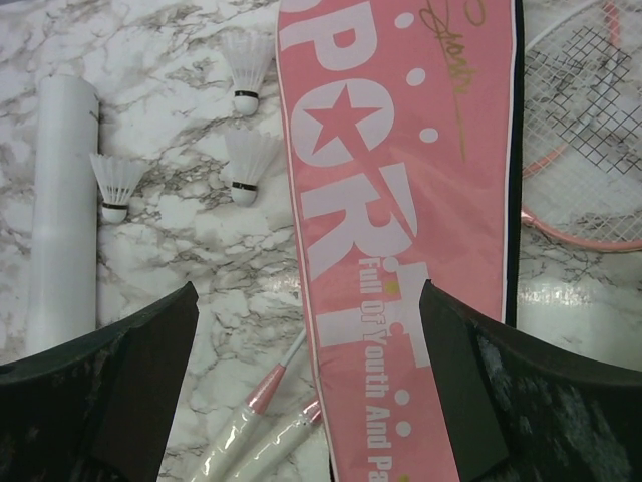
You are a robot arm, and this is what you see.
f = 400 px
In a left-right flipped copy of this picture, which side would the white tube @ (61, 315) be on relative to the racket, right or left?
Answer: right
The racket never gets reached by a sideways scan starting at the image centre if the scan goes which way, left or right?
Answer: left
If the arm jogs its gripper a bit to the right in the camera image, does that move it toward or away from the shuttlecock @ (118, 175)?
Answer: away from
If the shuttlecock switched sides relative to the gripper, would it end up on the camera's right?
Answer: yes
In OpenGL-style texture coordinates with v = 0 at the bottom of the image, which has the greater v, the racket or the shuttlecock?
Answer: the racket
